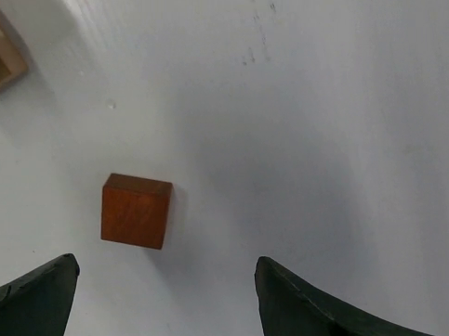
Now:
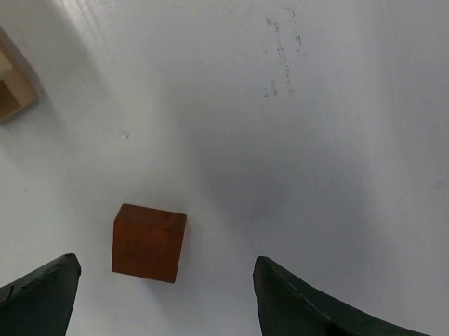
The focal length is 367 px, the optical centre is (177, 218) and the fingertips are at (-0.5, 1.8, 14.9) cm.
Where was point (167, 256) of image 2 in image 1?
[153, 222]
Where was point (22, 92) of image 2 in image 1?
[13, 61]
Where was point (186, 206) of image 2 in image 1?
[171, 174]
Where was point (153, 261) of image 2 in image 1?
[140, 227]
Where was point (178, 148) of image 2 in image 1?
[162, 117]
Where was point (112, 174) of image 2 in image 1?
[100, 144]
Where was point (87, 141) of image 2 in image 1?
[76, 111]
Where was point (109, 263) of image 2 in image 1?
[98, 230]
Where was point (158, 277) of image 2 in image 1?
[145, 243]
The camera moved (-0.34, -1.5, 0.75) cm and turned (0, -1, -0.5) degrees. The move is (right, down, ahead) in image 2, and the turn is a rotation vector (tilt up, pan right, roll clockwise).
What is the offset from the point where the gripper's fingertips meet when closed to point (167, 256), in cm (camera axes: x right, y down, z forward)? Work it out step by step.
Match in image 1: (153, 222)
Lens distortion: small
Without the rotation = (153, 222) rotated by (0, 1, 0.5) degrees = (159, 222)
Shift in y = 222 - 256 = -34 px
Pixels from centre = 222 - 218 = 4 px
Depth = (focal length · move down - pixels from centre · move ahead) / shift = (367 · (-1.5) - 4 · 0.75) / (-34) = (-550.5 - 3) / (-34) = -553.5 / (-34) = 16.3 cm
Right of the camera = (x - centre x) · depth / focal length = (167 - 177) · 16.3 / 367 = -0.4 cm
Down from the camera = (y - centre y) · depth / focal length = (256 - 218) · 16.3 / 367 = 1.7 cm
Offset = (right, down, depth) - fingertips = (-0.4, 1.7, 16.3) - (-0.5, 1.8, 14.9) = (0.1, -0.1, 1.4) cm
Between the fingers? maybe
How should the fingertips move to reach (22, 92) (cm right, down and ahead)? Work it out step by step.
Match in image 1: (13, 61)
Lens distortion: small
Without the rotation = (13, 61) rotated by (0, 1, 0.5) degrees = (22, 61)
Shift in y = 61 - 92 = -31 px
Pixels from centre = 61 - 218 = -157 px
Depth = (focal length · move down - pixels from centre · move ahead) / shift = (367 · (-1.5) - (-157) · 0.75) / (-31) = (-550.5 - (-117.75)) / (-31) = -432.75 / (-31) = 14.0 cm
Right of the camera = (x - centre x) · depth / focal length = (22 - 177) · 14.0 / 367 = -5.9 cm
Down from the camera = (y - centre y) · depth / focal length = (92 - 218) · 14.0 / 367 = -4.8 cm
Offset = (right, down, depth) - fingertips = (-5.9, -4.8, 14.0) - (-0.5, 1.8, 14.9) = (-5.4, -6.6, -0.9) cm
Between the fingers? no
